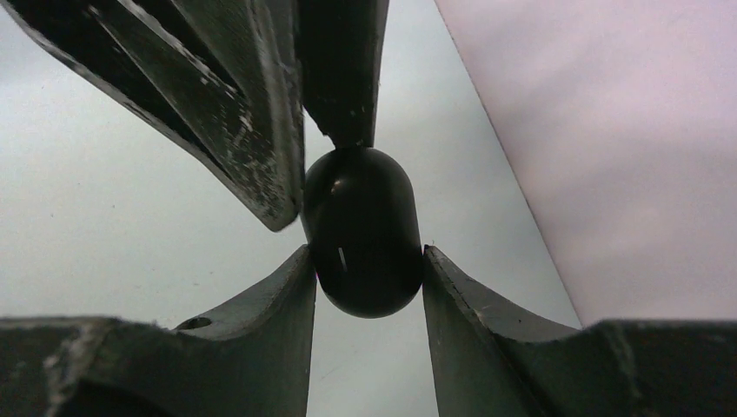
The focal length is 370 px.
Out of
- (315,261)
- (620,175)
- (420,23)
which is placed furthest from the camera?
(420,23)

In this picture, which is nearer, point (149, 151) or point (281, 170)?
point (281, 170)

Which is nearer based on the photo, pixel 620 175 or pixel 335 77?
pixel 335 77

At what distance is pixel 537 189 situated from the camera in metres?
0.575

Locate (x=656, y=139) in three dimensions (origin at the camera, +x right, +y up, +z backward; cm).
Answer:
(32.5, 8.1, -42.2)

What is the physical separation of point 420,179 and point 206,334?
18.69 inches

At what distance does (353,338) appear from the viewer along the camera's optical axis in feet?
1.389

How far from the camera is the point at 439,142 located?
55.5 centimetres

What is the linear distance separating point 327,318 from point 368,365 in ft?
0.236

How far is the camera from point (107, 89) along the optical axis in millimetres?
89

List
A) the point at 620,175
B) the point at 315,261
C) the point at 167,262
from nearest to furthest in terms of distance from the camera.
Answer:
the point at 315,261 < the point at 167,262 < the point at 620,175

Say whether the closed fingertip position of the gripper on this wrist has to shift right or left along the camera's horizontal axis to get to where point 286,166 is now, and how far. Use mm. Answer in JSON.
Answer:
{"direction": "left", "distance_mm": 21}

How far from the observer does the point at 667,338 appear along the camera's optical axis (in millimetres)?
33

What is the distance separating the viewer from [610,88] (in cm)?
44.9

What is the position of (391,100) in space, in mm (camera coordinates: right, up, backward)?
(29, 159, -542)

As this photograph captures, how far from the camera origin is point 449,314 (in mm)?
97

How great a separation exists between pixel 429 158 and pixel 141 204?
36.4cm

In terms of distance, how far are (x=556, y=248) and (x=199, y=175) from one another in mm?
511

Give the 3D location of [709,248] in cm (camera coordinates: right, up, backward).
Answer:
(37.3, -4.3, -40.8)

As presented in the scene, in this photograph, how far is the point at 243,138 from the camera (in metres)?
0.094

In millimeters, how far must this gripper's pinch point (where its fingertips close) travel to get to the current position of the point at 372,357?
315

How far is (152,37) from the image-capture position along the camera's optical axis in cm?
8.6

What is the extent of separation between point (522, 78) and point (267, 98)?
21.53 inches

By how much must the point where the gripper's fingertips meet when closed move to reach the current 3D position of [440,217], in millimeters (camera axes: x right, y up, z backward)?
(95, 7, -369)

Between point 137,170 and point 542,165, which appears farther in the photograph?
point 542,165

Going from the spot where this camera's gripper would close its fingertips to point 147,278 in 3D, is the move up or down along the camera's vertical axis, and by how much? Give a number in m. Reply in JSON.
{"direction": "down", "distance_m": 0.049}

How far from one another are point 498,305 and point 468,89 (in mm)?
585
